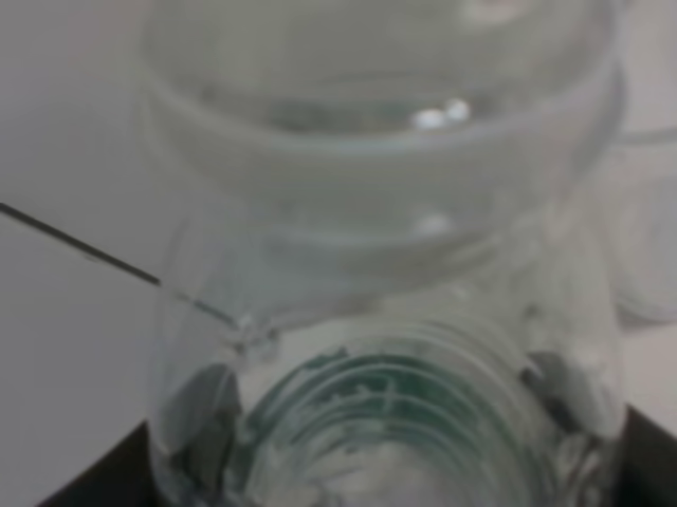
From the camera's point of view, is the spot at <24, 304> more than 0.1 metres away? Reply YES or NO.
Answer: YES
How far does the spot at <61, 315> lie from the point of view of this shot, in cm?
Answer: 26.6 centimetres or so.
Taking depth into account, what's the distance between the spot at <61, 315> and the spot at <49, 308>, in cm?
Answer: Somewhere around 0.6 centimetres.
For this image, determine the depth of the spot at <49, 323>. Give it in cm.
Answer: 26.6 centimetres, roughly.
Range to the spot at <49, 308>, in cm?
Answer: Roughly 26.6 centimetres from the viewpoint.
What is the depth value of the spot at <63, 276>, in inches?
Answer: Maybe 10.4 inches.
